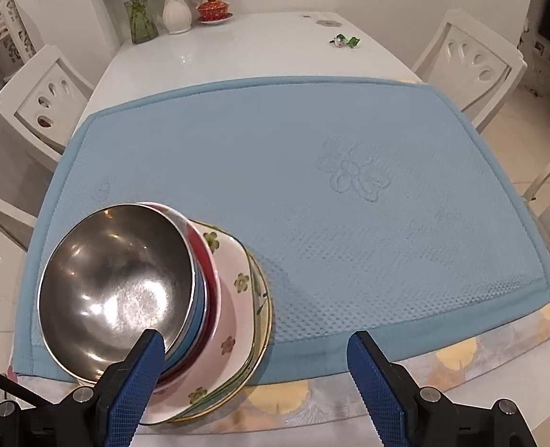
Operator: Q: distance between the blue bowl at (x=197, y=325) and point (x=270, y=102)? Answer in cm.
Robot: 40.8
Operator: Checking: how far is point (x=68, y=167) from my camera right now? Answer in cm.
Robot: 40.1
Operator: Please determine how far apart point (x=355, y=317) and point (x=60, y=118) are. Answer in cm.
Robot: 73.9
Operator: Can you estimate how far point (x=25, y=333) is from point (x=96, y=106)? Answer in cm.
Robot: 50.1
Operator: Which is nearer to the camera, would you say: point (x=60, y=118) or the blue bowl at (x=197, y=325)?
Robot: blue bowl at (x=197, y=325)
Operator: So which is further, point (x=96, y=106) or point (x=355, y=317)?
Robot: point (x=96, y=106)
